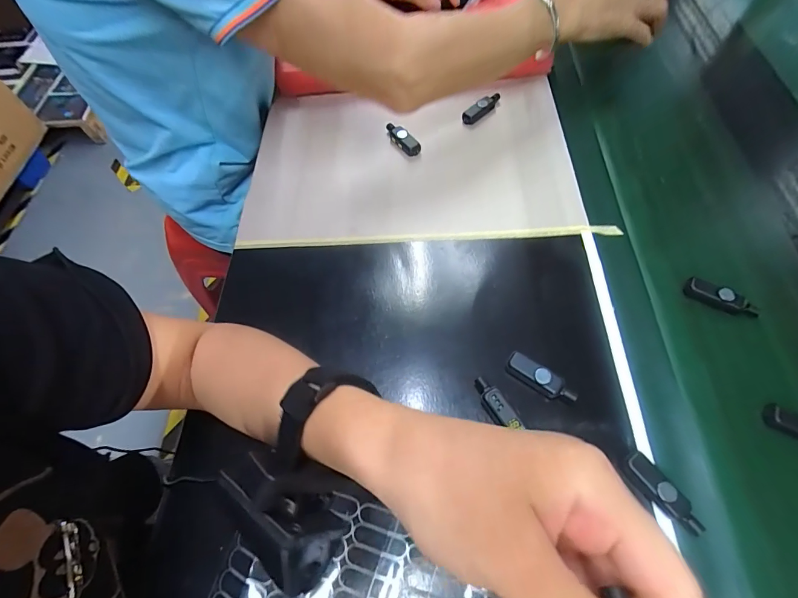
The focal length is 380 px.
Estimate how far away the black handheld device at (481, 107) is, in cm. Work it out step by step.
Edge pixels: (462, 122), (500, 94)
True size ≈ 5.7 cm
Apparent size = √((500 - 462)² + (122 - 94)²) = 47 px
Distance = focal length · true size / apparent size = 380 · 5.7 / 47 = 46.1 cm
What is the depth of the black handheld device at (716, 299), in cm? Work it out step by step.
Edge pixels: (683, 285), (758, 313)
True size ≈ 7.1 cm
Apparent size = √((758 - 683)² + (313 - 285)²) = 80 px
Distance = focal length · true size / apparent size = 380 · 7.1 / 80 = 33.7 cm
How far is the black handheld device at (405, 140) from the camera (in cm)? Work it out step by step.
Edge pixels: (386, 124), (419, 154)
True size ≈ 5.2 cm
Apparent size = √((419 - 386)² + (154 - 124)²) = 45 px
Distance = focal length · true size / apparent size = 380 · 5.2 / 45 = 43.9 cm
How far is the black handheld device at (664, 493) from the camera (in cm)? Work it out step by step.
Edge pixels: (627, 456), (702, 533)
True size ≈ 7.4 cm
Apparent size = √((702 - 627)² + (533 - 456)²) = 107 px
Distance = focal length · true size / apparent size = 380 · 7.4 / 107 = 26.3 cm
